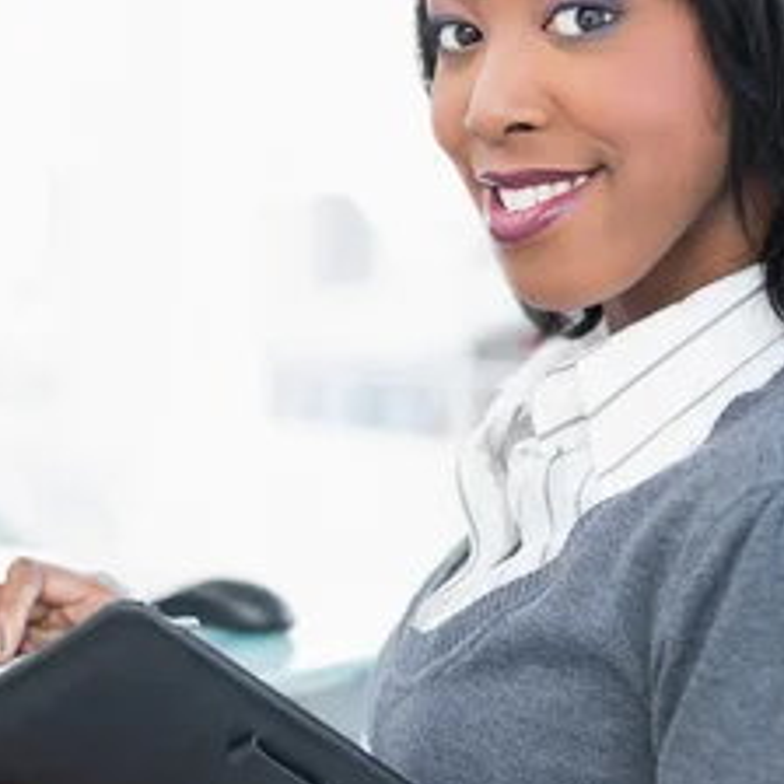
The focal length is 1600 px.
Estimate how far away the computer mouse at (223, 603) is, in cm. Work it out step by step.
Edges: (159, 598), (293, 624)
Actual size ≈ 12.5 cm
Size in pixels = √((293 − 159)² + (624 − 598)²) = 136 px
Distance = focal length × actual size / size in pixels = 1600 × 12.5 / 136 = 147.1 cm
